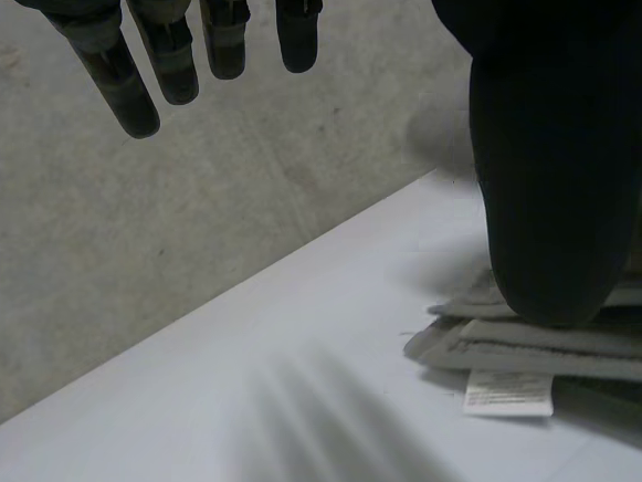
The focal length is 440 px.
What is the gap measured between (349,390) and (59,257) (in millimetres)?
491

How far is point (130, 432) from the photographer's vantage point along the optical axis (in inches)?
14.90

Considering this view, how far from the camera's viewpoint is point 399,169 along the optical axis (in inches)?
29.79

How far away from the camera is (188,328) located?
58.0 centimetres

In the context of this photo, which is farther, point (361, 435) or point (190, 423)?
point (190, 423)

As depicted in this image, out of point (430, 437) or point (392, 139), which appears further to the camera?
point (392, 139)

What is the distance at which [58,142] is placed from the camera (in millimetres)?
573

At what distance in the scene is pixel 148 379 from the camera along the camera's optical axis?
47.6 cm

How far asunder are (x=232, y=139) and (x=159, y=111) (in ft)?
0.360

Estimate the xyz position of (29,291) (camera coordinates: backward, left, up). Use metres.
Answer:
(-0.579, 0.397, -0.069)

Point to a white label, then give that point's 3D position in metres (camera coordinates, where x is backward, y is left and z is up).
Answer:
[508, 391], at (-0.215, -0.093, -0.074)

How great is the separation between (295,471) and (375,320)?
0.481ft

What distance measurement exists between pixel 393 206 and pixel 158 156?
357 mm

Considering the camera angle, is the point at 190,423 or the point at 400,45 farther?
the point at 400,45

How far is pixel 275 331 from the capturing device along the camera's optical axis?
1.423 feet

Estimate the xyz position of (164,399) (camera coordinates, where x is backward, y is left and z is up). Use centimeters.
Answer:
(-40.6, 14.8, -15.0)

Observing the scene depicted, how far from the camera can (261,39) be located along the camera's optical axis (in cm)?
65.2

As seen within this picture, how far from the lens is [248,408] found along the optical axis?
32.2 cm
